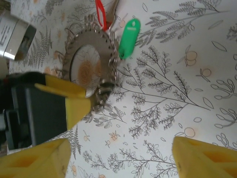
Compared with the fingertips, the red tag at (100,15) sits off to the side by twenty-six millimetres to the left.
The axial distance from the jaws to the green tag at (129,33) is one hundred fifteen millimetres.
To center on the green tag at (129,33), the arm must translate right.
